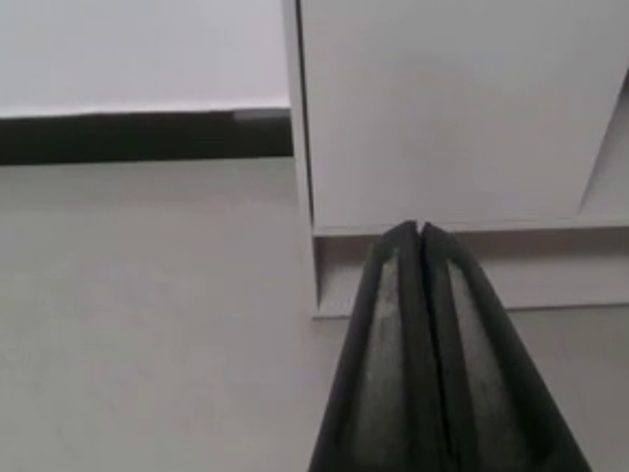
Need depth of the surface at (138, 407) from the camera. -> roughly 54.6 cm
At what distance from the camera does the surface at (360, 179) appear? -> roughly 47.1 cm
Depth of the surface at (510, 192) from the viewer? -> roughly 48.7 cm
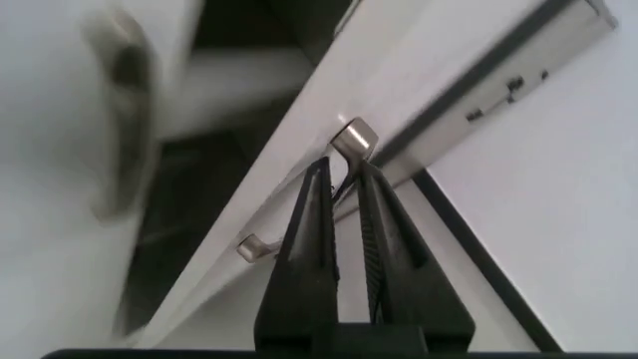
Need depth of the surface at (630, 307) from the camera. -> roughly 79.4 cm
At what distance from the camera does the surface at (581, 246) appear? -> roughly 84.7 cm
Depth of the surface at (586, 70) from the viewer? -> roughly 72.3 cm
